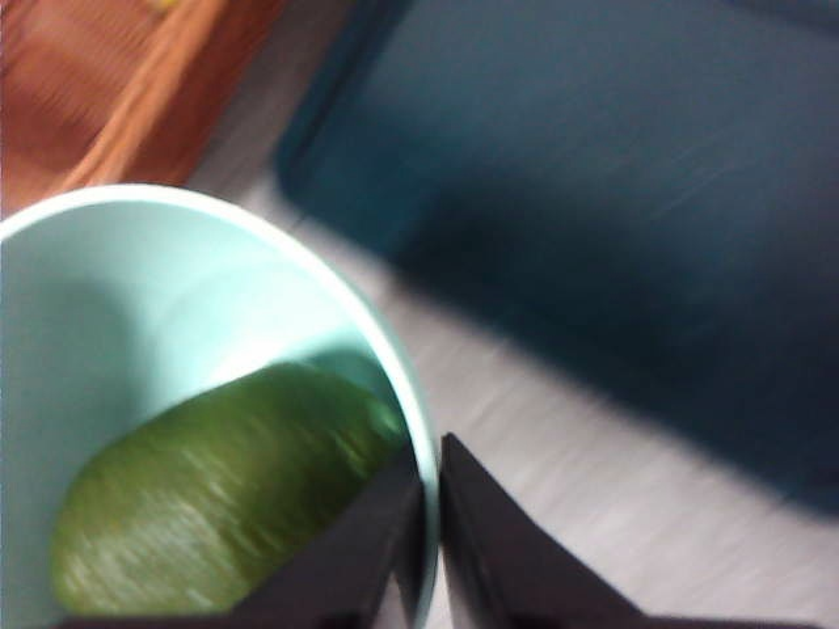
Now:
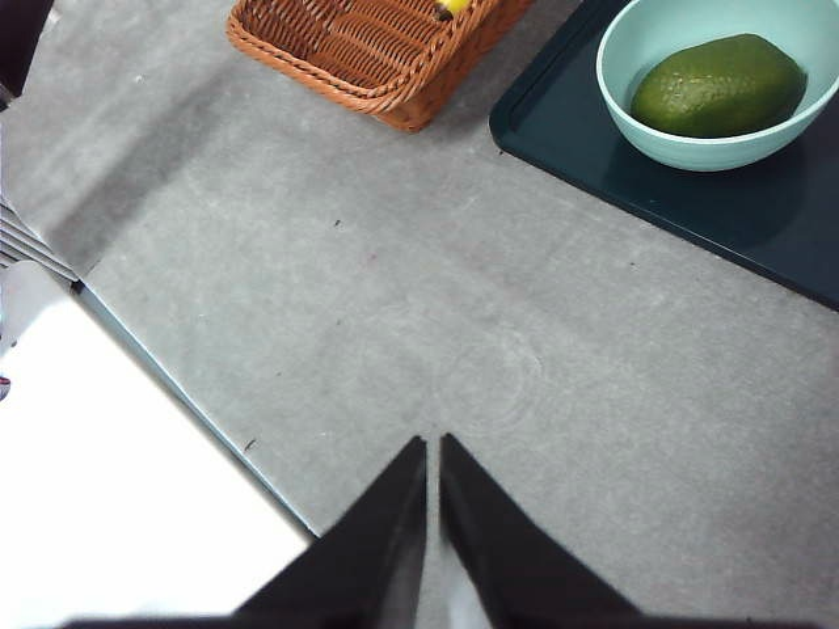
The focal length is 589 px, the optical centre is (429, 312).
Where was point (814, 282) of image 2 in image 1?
[730, 451]
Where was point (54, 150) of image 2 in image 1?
out of view
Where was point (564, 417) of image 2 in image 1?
out of view
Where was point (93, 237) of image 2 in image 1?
out of view
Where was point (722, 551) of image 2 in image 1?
out of view
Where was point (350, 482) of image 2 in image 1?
out of view
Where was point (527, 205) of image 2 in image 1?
hidden
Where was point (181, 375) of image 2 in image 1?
out of view
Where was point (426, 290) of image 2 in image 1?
hidden
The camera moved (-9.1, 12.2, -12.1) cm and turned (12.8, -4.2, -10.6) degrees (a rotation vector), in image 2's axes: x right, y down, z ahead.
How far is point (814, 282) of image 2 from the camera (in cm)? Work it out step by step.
Match in image 1: (730, 451)
Lens distortion: small
With the camera's turn undone = (730, 451) rotated by (-12.8, 4.2, 10.6) degrees = (771, 677)
Parallax in y = 677 − 282 = 395 px
Pixels from centre = 677 − 312 = 365 px
Depth = (focal length × move down − pixels from centre × move ahead) ÷ parallax = (589 × 12.2 − 365 × (-12.1)) ÷ 395 = (7185.8 − (-4416.5)) ÷ 395 = 11602.3 ÷ 395 = 29.4 cm
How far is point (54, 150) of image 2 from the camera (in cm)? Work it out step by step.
Match in image 1: out of view, so can't triangulate
Estimated depth ≈ 54.8 cm
